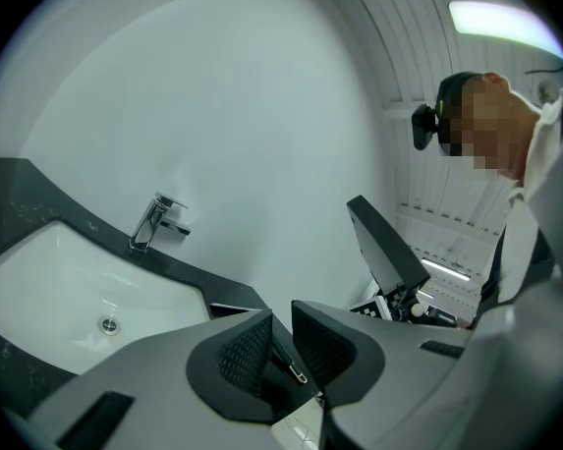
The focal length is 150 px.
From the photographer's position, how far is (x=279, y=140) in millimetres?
568

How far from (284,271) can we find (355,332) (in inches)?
29.96

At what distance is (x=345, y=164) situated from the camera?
89.7 centimetres

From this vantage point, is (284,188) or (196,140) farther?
(284,188)

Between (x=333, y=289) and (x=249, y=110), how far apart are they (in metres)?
1.477

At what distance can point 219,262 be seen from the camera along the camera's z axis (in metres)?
0.545

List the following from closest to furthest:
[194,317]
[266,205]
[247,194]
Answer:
[194,317], [247,194], [266,205]

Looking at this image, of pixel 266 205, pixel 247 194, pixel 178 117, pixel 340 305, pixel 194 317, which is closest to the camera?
pixel 194 317

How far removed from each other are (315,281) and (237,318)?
106.2 cm

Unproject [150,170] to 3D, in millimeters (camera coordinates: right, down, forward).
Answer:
(-375, -162, 333)

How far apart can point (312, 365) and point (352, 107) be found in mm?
1243

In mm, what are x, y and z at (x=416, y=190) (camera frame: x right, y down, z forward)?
(2007, -546, 1750)

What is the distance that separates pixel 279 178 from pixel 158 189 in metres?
0.447

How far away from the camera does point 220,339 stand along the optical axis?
0.189ft

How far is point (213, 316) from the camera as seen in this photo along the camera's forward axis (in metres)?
0.308

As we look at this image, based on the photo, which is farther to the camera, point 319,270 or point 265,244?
point 319,270

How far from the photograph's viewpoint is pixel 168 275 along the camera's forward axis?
0.334m

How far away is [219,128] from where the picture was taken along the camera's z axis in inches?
16.50

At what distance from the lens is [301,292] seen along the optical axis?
95.7 cm

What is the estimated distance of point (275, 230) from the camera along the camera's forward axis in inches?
26.70

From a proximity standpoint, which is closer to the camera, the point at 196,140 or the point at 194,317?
the point at 194,317

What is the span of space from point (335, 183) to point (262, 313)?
91.6cm

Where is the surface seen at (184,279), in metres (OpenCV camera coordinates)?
(-0.281, 0.155, 0.366)
